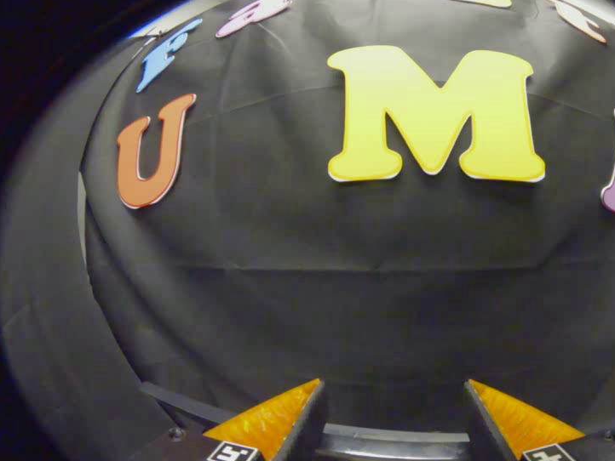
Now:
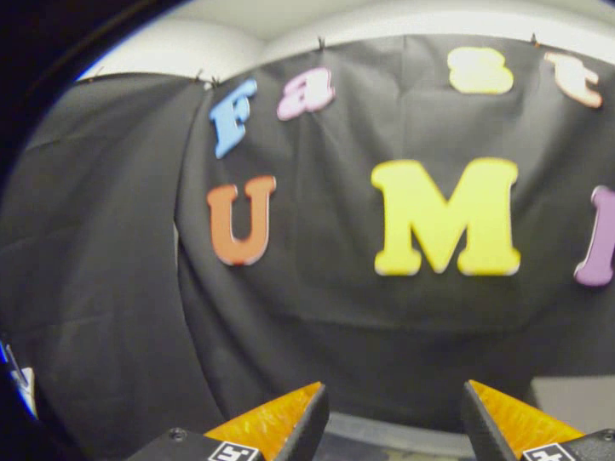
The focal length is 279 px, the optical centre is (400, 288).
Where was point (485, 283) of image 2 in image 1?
[493, 204]
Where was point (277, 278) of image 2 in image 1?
[190, 217]
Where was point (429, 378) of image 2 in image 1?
[420, 346]
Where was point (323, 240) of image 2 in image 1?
[250, 148]
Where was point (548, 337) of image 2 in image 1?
[573, 279]
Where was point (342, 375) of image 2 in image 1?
[294, 345]
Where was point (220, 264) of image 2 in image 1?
[126, 213]
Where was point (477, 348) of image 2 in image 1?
[486, 296]
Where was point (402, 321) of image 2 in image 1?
[374, 261]
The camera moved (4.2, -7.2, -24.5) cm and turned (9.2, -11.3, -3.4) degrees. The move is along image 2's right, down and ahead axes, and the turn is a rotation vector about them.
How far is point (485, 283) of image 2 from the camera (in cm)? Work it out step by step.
Match in image 1: (493, 204)
Lens distortion: too large to triangulate
Depth by eye ≈ 63.1 cm
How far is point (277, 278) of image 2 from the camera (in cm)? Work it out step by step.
Match in image 1: (190, 217)
Lens distortion: too large to triangulate
Depth by eye ≈ 73.0 cm
